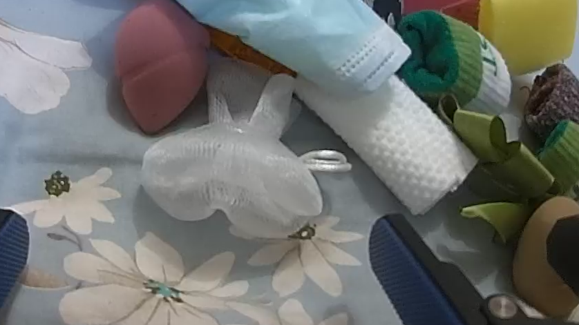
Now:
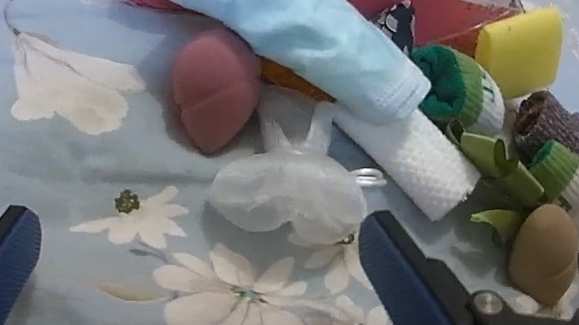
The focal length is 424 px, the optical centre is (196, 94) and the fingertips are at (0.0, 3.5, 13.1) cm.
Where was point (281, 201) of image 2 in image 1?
[210, 185]
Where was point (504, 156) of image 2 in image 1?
[505, 138]
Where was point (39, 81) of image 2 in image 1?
out of view
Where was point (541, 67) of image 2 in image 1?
[554, 37]
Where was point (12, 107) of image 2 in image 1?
out of view
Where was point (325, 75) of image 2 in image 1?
[273, 41]
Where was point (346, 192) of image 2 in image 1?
[293, 178]
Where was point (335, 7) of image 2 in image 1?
out of view
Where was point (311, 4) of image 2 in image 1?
out of view
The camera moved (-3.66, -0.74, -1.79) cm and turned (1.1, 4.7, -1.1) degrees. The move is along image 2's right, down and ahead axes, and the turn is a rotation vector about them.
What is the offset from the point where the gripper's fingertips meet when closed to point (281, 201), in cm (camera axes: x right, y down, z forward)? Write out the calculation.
Match in image 1: (210, 185)
Lens distortion: small
Corrected for the turn = (210, 185) rotated by (-1.1, -4.7, 1.1) degrees = (173, 194)
Parallax in x = 173 − 281 = -108 px
Pixels from centre = 173 − 196 = -23 px
Depth = (focal length × move right − pixels from centre × move ahead) ÷ parallax = (424 × (-3.66) − (-23) × (-1.79)) ÷ (-108) = (-1551.84 − 41.17) ÷ (-108) = -1593.01 ÷ (-108) = 14.8 cm
Right of the camera = (x − centre x) × depth ÷ focal length = (281 − 196) × 14.8 ÷ 424 = 3.0 cm
Down from the camera = (y − centre y) × depth ÷ focal length = (201 − 94) × 14.8 ÷ 424 = 3.7 cm
From the fingertips = (right, down, depth) − fingertips = (3.0, 3.7, 14.8) − (0.0, 3.5, 13.1) = (3.0, 0.2, 1.7) cm
Would closing now pinch that exact spot? maybe
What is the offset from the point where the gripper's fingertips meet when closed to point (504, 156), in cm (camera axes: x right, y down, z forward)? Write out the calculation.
Match in image 1: (505, 138)
Lens distortion: too large to triangulate
Depth ≈ 15.8 cm
Right of the camera ≈ 14.4 cm
Down from the camera ≈ 2.9 cm
From the fingertips = (right, down, depth) − fingertips = (14.4, 2.9, 15.8) − (0.0, 3.5, 13.1) = (14.4, -0.6, 2.7) cm
Would closing now pinch that exact spot? no
